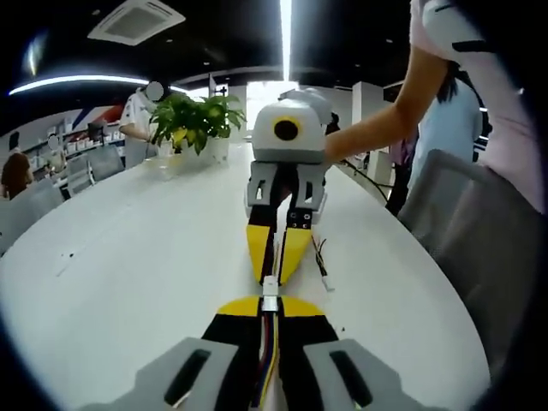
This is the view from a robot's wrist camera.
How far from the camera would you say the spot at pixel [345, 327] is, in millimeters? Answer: I'd say 123mm.
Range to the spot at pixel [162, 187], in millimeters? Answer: It's 459mm away.
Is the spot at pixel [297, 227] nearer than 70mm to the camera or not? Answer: no
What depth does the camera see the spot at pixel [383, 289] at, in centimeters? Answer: Its depth is about 15.5cm.
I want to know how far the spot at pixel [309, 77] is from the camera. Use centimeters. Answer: I'd estimate 420.1cm.
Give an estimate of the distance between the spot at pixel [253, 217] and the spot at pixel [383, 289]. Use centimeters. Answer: Straight line: 15.7cm.
